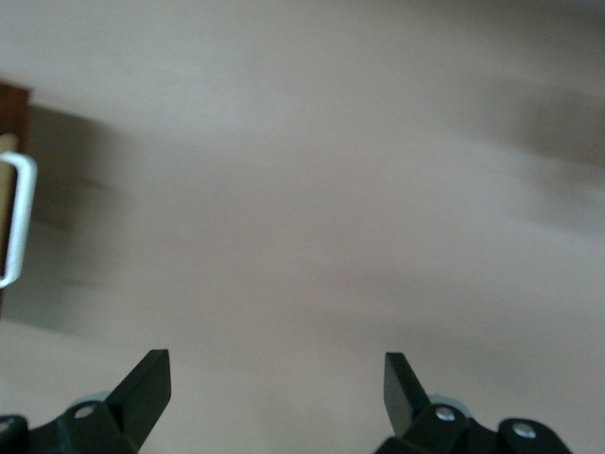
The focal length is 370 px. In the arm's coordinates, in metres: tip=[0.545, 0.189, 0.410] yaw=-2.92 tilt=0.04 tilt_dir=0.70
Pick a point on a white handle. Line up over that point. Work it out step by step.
White handle: at (25, 167)
Spot straight below the gripper: (304, 231)
Gap right in the image: about -0.328 m
Gap up in the image: about 0.100 m
Image right, in the arm's axes = (cos(yaw), sin(yaw)) = (cos(-2.92), sin(-2.92)) = (-0.976, -0.220)
Image up, in the arm's axes = (-sin(yaw), cos(yaw)) = (0.220, -0.976)
Move = gap right * image right + gap up * image up = -0.328 * (-0.976, -0.220) + 0.100 * (0.220, -0.976) = (0.342, -0.025) m
Goal = tip + move = (0.545, 0.189) + (0.342, -0.025) = (0.887, 0.164) m
Length of the move = sqrt(0.342^2 + (-0.025)^2) = 0.343 m
Lined up already (within 0.02 m)? 0.343 >= 0.02, so no
